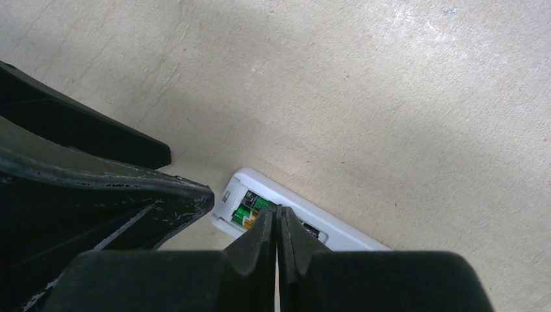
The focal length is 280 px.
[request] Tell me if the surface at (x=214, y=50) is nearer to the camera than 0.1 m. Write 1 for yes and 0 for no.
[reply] 0
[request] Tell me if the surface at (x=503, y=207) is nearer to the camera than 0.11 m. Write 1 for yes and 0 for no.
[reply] 0
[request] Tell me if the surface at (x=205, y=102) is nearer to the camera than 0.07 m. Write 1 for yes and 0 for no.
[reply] 0
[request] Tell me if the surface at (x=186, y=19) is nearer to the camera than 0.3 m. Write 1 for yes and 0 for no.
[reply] 1
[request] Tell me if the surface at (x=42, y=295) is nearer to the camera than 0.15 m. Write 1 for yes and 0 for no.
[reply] 1
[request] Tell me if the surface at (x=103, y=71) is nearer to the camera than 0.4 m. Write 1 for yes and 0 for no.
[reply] 1
